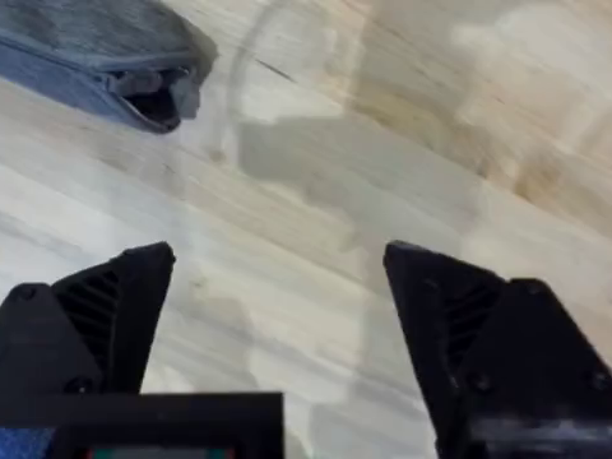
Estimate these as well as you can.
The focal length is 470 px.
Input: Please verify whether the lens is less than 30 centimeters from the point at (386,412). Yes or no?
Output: No
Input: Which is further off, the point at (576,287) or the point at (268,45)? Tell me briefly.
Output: The point at (576,287), I'd say.
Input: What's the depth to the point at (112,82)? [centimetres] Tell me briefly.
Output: It's roughly 28.4 centimeters from the lens.
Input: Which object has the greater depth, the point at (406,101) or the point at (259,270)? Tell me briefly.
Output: The point at (259,270), it's more distant.
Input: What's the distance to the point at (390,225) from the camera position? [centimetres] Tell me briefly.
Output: It's 40.6 centimeters away.
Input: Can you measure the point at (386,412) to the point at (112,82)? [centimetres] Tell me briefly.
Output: Somewhere around 40.5 centimeters.
